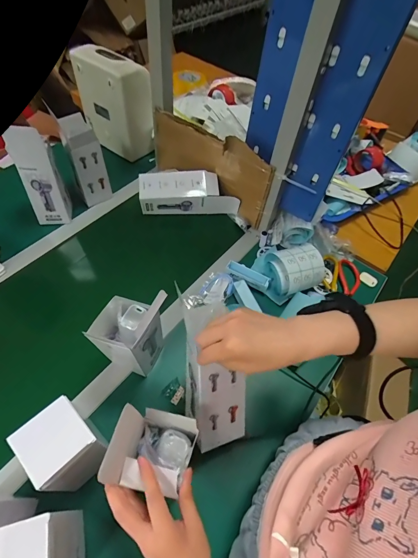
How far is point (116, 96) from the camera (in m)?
0.817
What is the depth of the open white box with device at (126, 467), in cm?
34.4
